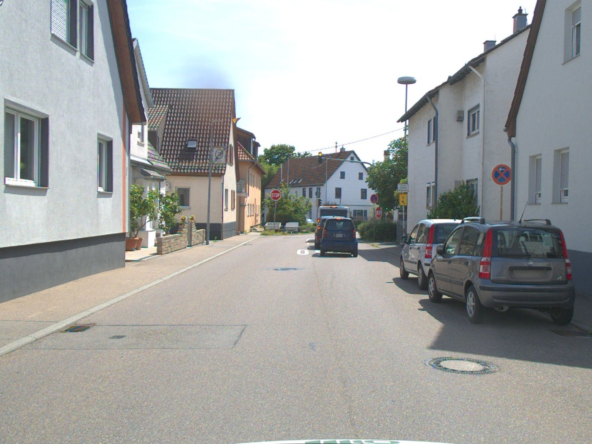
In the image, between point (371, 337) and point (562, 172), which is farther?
point (562, 172)

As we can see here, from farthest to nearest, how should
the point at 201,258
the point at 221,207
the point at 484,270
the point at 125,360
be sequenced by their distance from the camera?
the point at 221,207 → the point at 201,258 → the point at 484,270 → the point at 125,360

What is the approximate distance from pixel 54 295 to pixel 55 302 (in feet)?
2.58

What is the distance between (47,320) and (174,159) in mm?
29623

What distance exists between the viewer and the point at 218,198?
122 feet

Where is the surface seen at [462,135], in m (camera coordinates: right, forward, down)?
(7.21, 25.54, -3.54)

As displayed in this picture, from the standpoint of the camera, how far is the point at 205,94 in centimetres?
4083

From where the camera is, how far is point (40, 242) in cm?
1130

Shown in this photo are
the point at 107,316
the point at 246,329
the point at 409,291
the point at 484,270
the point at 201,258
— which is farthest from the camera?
the point at 201,258

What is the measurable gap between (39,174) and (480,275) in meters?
8.29

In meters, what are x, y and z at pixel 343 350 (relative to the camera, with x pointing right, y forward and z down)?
(0.55, 6.88, 1.41)

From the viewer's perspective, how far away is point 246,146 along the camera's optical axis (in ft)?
187

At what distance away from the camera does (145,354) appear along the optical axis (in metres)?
6.73

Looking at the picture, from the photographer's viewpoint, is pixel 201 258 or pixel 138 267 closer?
pixel 138 267

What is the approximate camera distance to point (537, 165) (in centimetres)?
1465

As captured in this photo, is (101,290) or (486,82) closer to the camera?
(101,290)

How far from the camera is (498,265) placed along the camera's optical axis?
8.70 m

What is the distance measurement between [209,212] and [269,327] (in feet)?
95.9

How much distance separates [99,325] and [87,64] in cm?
706

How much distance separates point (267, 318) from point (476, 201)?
16.8 m

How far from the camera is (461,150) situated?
25.5m

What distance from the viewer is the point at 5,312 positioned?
9.34 meters

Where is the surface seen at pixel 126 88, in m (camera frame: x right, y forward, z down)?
(-4.57, 16.34, -3.44)
